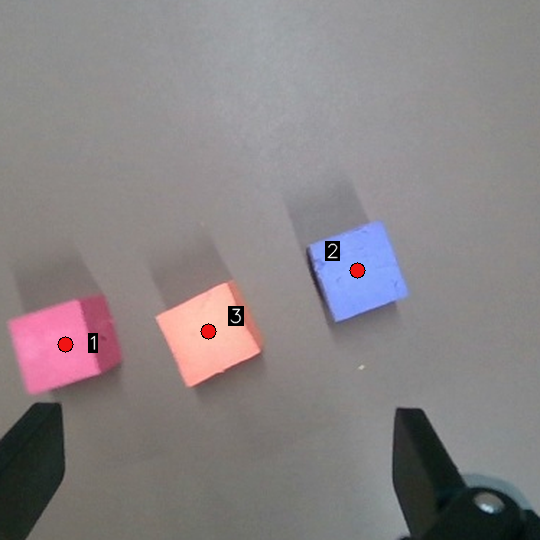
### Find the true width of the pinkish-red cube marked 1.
0.079 m

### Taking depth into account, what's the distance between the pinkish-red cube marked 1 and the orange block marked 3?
0.111 m

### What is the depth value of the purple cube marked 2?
0.426 m

